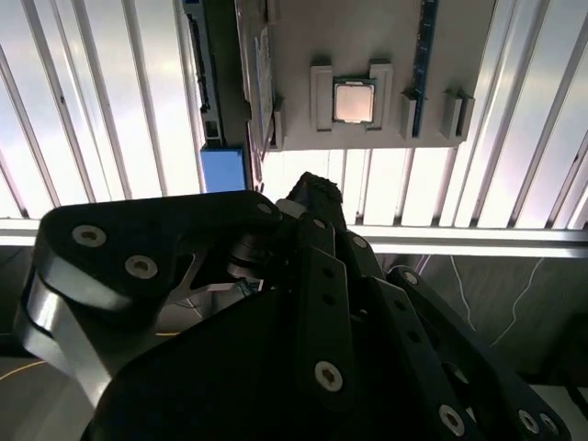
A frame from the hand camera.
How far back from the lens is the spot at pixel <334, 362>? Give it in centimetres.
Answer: 6.8 centimetres.
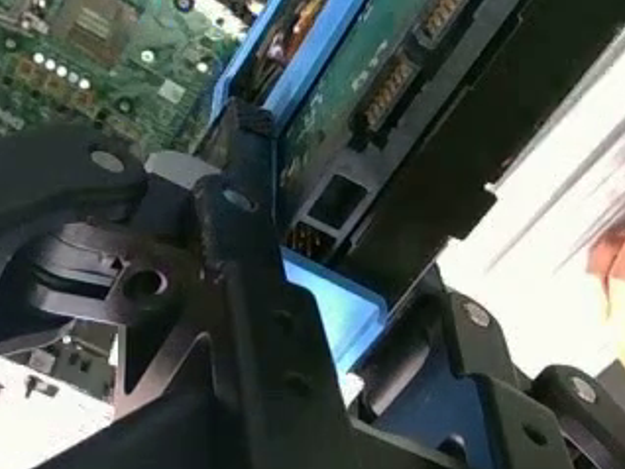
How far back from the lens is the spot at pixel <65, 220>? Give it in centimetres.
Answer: 10.0 centimetres.
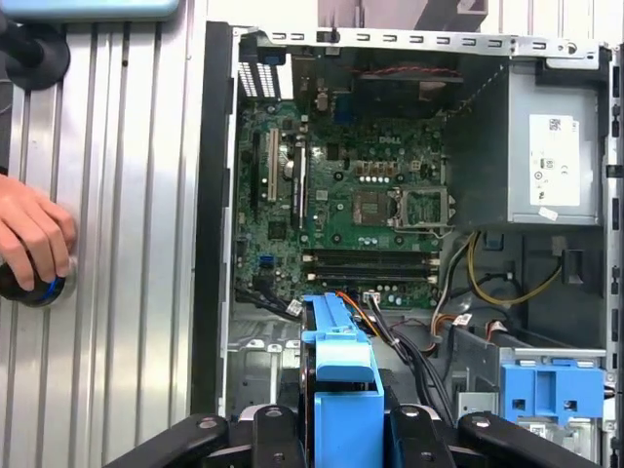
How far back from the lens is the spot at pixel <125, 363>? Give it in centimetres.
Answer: 47.1 centimetres.
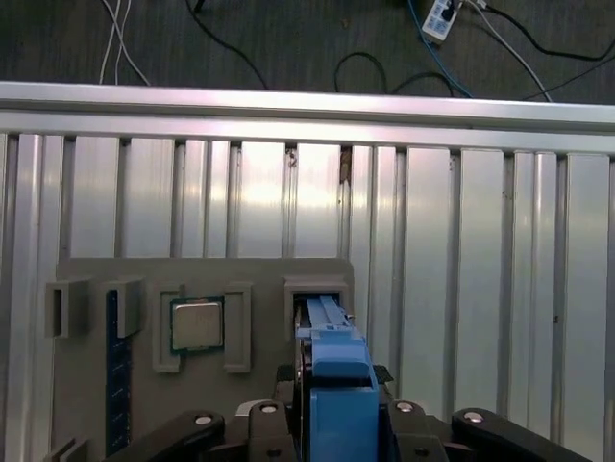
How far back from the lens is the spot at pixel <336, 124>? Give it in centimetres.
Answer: 27.8 centimetres.
